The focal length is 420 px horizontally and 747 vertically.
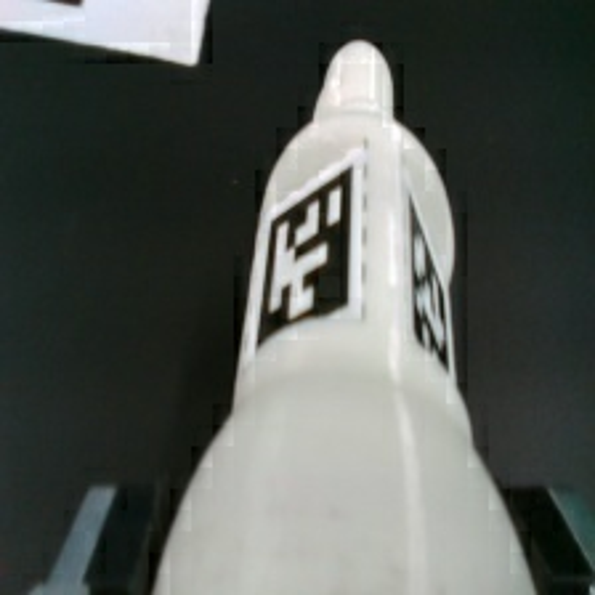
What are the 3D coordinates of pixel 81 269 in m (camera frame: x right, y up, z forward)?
(-0.071, 0.004, 0.136)

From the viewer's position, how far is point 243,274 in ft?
0.447

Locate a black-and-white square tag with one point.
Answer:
(314, 253)

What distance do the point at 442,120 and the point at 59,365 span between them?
13.7cm

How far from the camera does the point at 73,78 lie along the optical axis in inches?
6.29

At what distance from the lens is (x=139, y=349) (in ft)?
0.422

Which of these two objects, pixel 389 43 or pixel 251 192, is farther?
pixel 389 43

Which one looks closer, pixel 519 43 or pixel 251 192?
pixel 251 192

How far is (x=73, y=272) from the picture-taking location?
0.444 feet

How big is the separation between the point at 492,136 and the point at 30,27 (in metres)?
0.180

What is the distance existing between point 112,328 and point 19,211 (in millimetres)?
43

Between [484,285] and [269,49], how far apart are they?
0.094m

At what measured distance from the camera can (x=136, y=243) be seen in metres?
0.139

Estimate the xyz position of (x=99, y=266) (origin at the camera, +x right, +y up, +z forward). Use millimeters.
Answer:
(-65, 5, 136)

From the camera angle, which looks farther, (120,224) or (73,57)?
(73,57)

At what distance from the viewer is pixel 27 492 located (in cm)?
11.4

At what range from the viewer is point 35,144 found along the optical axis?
149mm

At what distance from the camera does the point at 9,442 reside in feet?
0.386

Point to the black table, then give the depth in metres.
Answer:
(107, 293), 0.134 metres

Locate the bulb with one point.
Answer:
[333,399]
